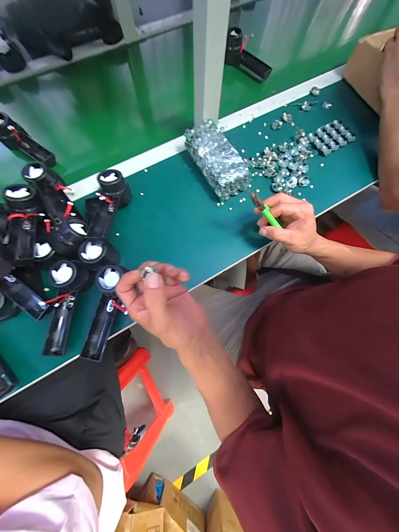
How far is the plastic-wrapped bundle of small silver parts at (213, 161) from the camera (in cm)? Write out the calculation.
Opposite edges: (195, 126), (239, 192)
Actual size ≈ 17.8 cm
Size in pixels = √((239 - 195)² + (192 - 126)²) = 79 px
Focal length ≈ 180 px
Depth = focal length · actual size / size in pixels = 180 · 17.8 / 79 = 40.6 cm
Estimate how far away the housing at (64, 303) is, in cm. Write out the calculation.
Opposite edges: (70, 260), (62, 356)
Actual size ≈ 17.0 cm
Size in pixels = √((70 - 62)² + (356 - 260)²) = 96 px
Depth = focal length · actual size / size in pixels = 180 · 17.0 / 96 = 31.9 cm
